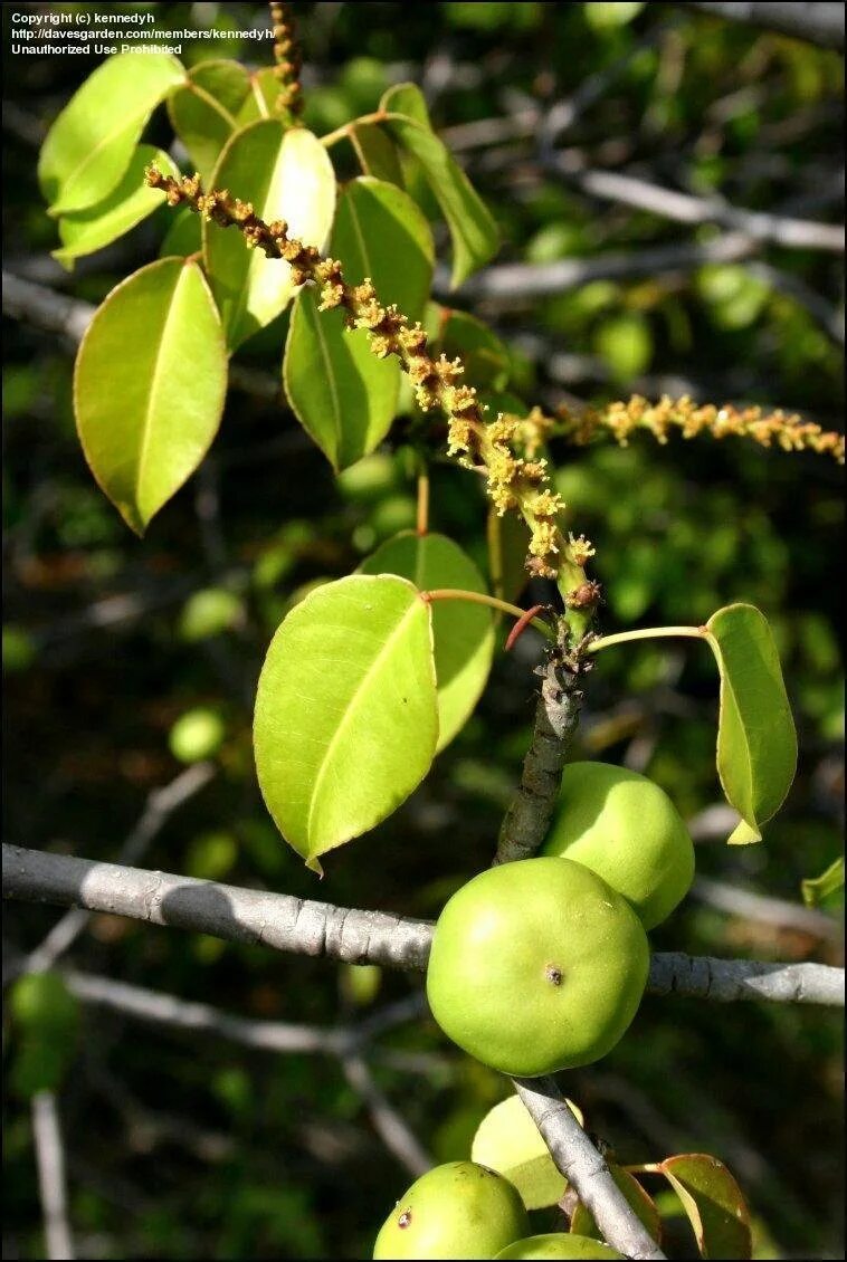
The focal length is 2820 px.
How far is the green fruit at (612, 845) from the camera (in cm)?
46.4
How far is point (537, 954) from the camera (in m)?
0.442
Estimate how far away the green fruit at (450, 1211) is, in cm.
44.4
